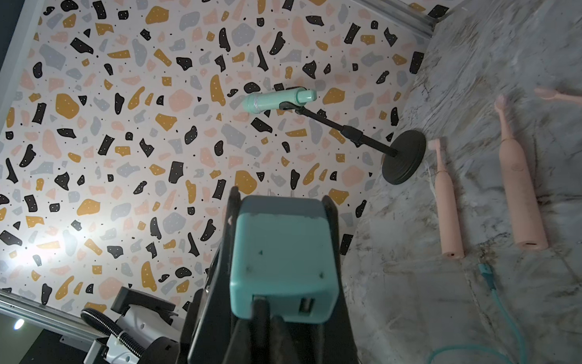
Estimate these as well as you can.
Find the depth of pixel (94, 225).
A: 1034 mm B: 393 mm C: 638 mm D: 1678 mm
C
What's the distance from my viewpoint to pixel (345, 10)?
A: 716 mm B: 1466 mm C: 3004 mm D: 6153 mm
A
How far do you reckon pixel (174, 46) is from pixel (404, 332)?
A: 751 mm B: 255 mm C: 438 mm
A
